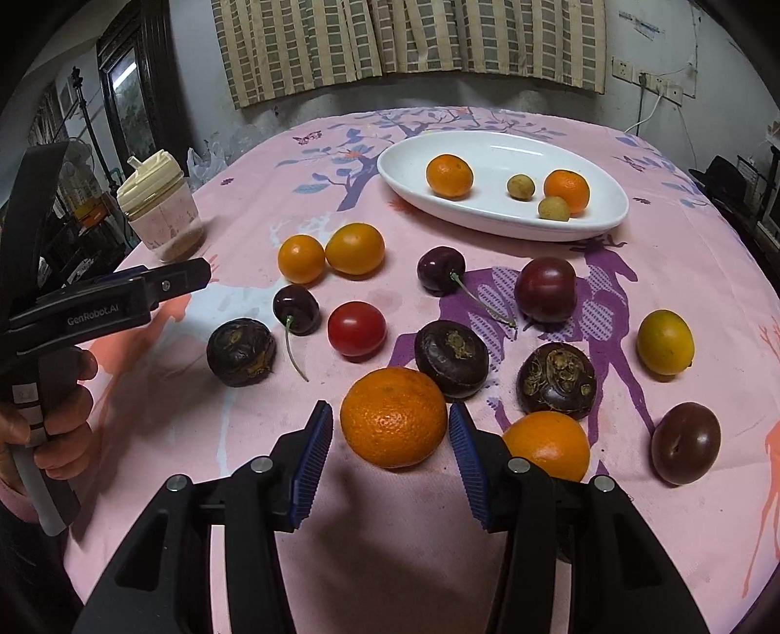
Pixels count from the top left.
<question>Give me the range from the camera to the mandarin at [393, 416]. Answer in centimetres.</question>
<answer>10.6 cm</answer>
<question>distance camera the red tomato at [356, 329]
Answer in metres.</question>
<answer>0.150 m</answer>
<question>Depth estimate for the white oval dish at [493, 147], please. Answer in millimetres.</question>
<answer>319 mm</answer>
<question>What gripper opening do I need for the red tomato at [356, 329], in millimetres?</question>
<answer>32 mm</answer>
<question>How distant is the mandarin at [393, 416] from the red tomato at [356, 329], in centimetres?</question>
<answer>5.7 cm</answer>
